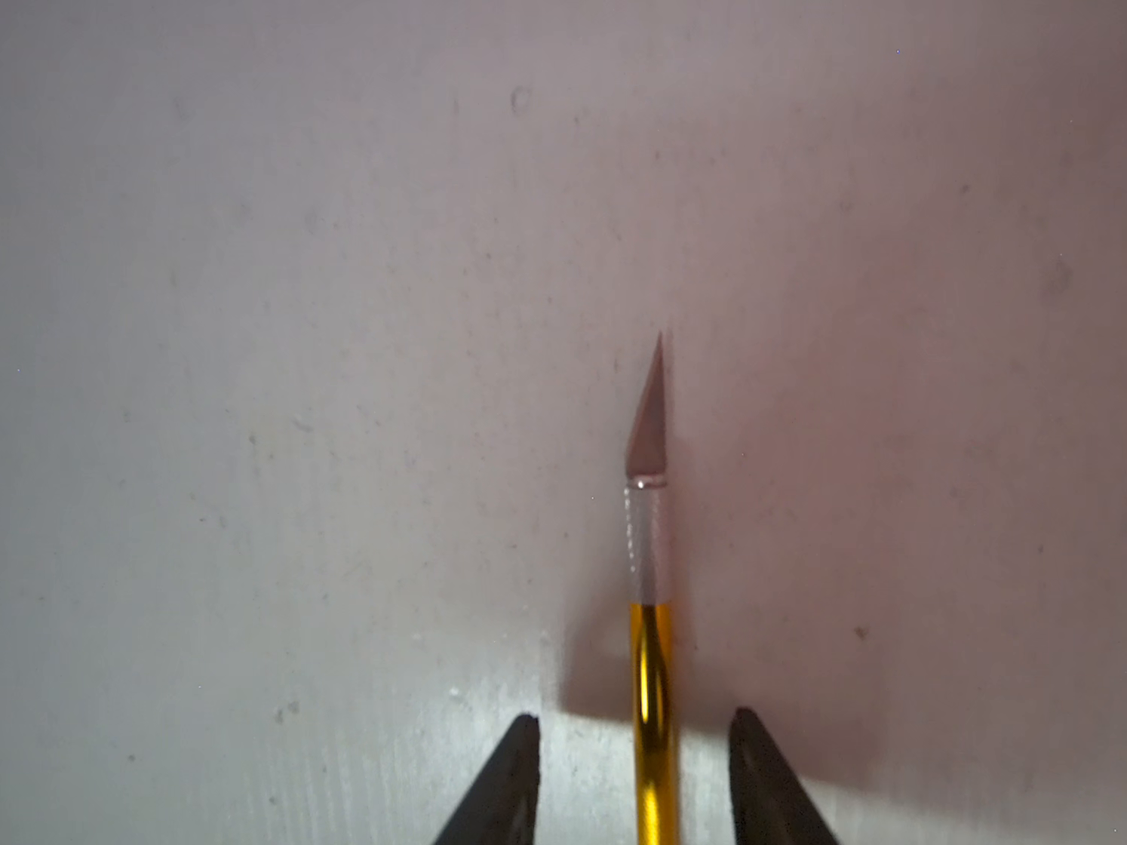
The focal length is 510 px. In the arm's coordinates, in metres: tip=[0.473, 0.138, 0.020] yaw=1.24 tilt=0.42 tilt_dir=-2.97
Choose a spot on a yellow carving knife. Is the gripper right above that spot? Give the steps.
Yellow carving knife: at (652, 626)
Going straight down, the gripper lands at: (644, 730)
Error right in the picture ≈ 0.000 m
Error up in the picture ≈ 0.020 m
Picture right, in the arm's axes = (cos(yaw), sin(yaw)) = (cos(1.24), sin(1.24)) = (0.325, 0.946)
Picture up, in the arm's axes = (-sin(yaw), cos(yaw)) = (-0.946, 0.325)
Move = error right × picture right + error up × picture up = 0.000 × (0.325, 0.946) + 0.020 × (-0.946, 0.325) = (-0.019, 0.007) m
New position = tip + move = (0.473, 0.138) + (-0.019, 0.007) = (0.454, 0.145) m
Length of the move = √((-0.019)² + 0.007²) = 0.02025 m
Lined up (within 0.02 m)? 0.02025 ≥ 0.02, so no
